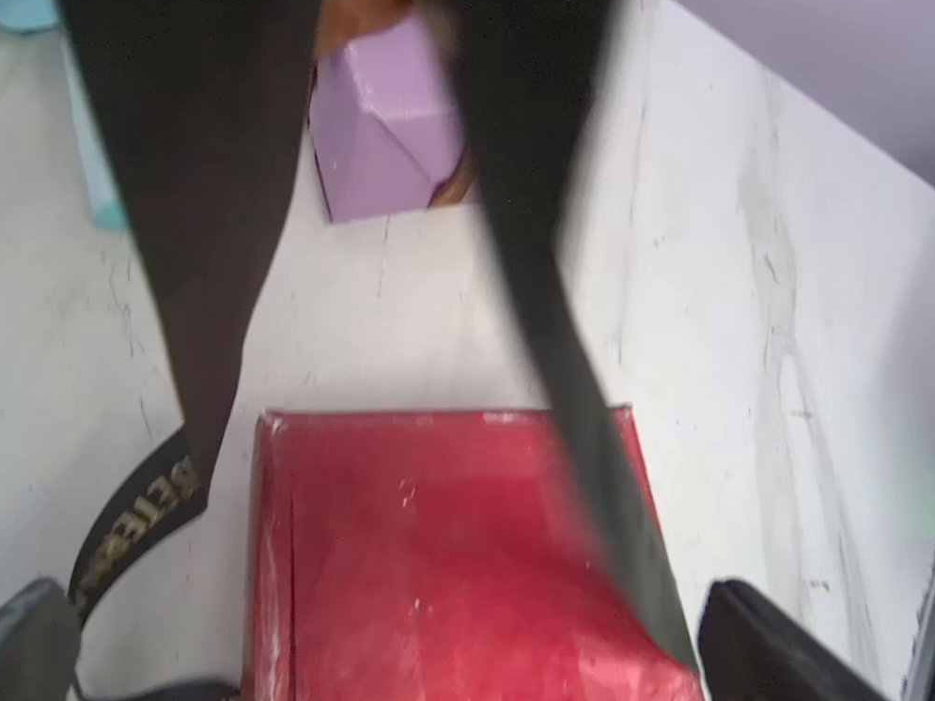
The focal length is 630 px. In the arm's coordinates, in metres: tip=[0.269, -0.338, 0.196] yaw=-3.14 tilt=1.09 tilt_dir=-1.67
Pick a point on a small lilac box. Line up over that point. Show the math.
Small lilac box: at (383, 111)
Spot straight below the gripper: (330, 667)
Error right in the image ≈ 0.012 m
Error up in the image ≈ 0.198 m
Image right, in the arm's axes = (cos(yaw), sin(yaw)) = (cos(-3.14), sin(-3.14)) = (-1.000, -0.002)
Image up, in the arm's axes = (-sin(yaw), cos(yaw)) = (0.002, -1.000)
Move = error right · image right + error up · image up = 0.012 · (-1.000, -0.002) + 0.198 · (0.002, -1.000) = (-0.012, -0.198) m
Target = tip + move = (0.269, -0.338) + (-0.012, -0.198) = (0.257, -0.536) m
Distance to move = √((-0.012)² + (-0.198)²) = 0.198 m
Lined up to begin with (within 0.02 m)? 0.198 ≥ 0.02, so no
